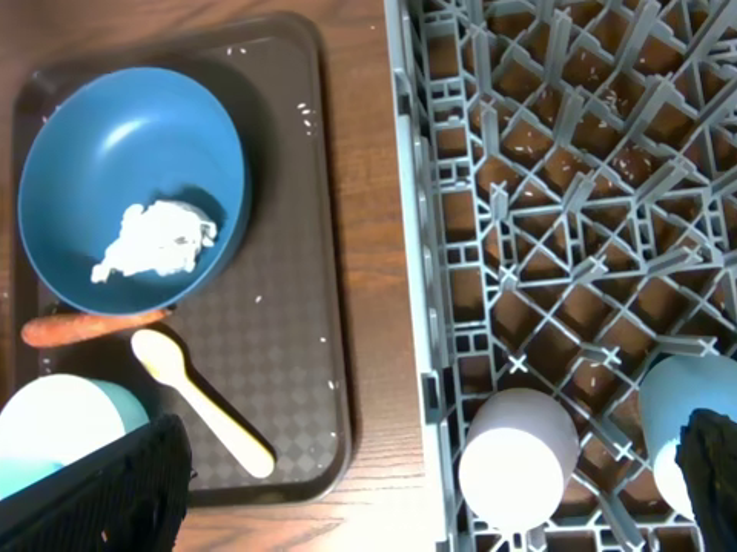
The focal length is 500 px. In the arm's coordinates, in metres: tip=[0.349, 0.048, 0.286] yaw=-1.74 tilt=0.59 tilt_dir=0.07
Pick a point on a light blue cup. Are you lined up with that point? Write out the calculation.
Light blue cup: at (69, 413)
Going straight down, the gripper lands at: (485, 375)
Offset right in the image ≈ -0.344 m
Offset up in the image ≈ -0.037 m
Image right, in the arm's axes = (cos(yaw), sin(yaw)) = (cos(-1.74), sin(-1.74)) = (-0.168, -0.986)
Image up, in the arm's axes = (-sin(yaw), cos(yaw)) = (0.986, -0.168)
Move = offset right * image right + offset up * image up = -0.344 * (-0.168, -0.986) + (-0.037) * (0.986, -0.168) = (0.021, 0.345) m
Target = tip + move = (0.349, 0.048) + (0.021, 0.345) = (0.370, 0.393) m
Length of the move = sqrt(0.021^2 + 0.345^2) = 0.346 m
Lined up (within 0.02 m)? 0.346 >= 0.02, so no
